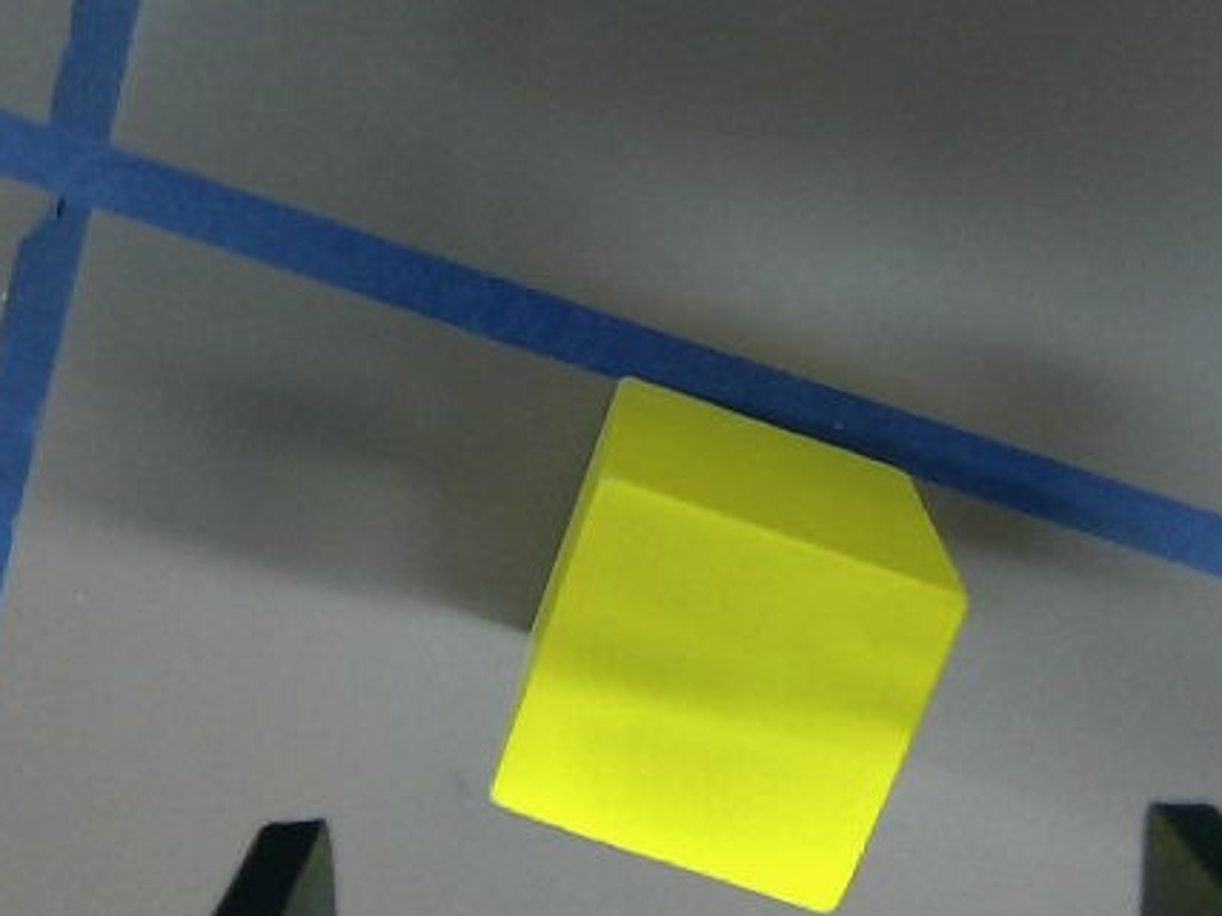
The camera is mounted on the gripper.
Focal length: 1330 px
- What would you say the width of the block is?
- ~50 mm
